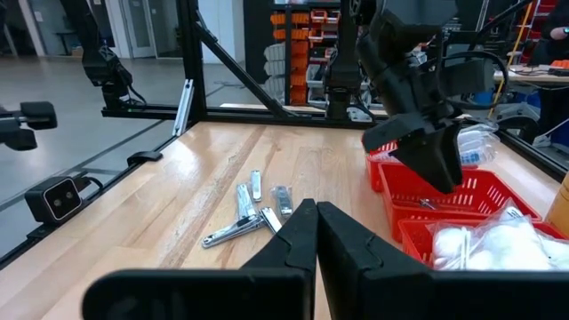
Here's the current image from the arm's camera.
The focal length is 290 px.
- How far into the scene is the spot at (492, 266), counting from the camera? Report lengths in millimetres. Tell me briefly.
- The distance from the camera to the spot at (492, 266) is 227 mm.
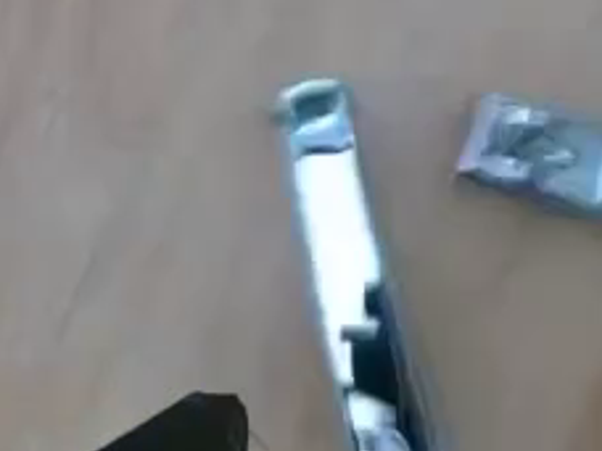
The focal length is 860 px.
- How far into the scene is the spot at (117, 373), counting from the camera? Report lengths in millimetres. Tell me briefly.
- The distance from the camera to the spot at (117, 373) is 170 mm.
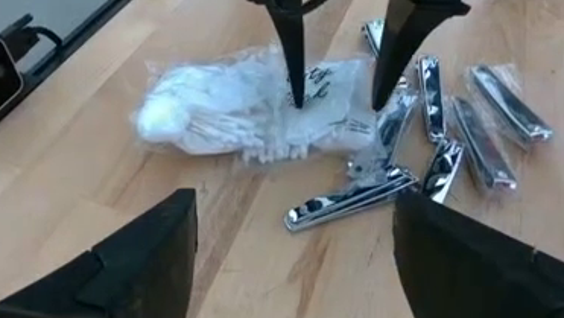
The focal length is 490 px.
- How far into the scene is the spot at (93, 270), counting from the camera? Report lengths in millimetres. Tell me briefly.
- The distance from the camera to the spot at (93, 270) is 68 mm.
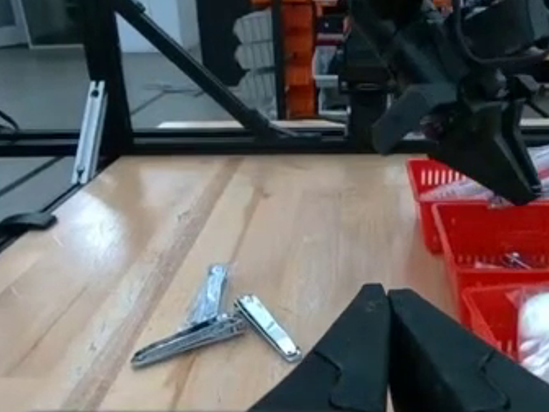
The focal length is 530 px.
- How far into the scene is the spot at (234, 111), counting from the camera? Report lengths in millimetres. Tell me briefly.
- The distance from the camera to the spot at (234, 111) is 756 mm.
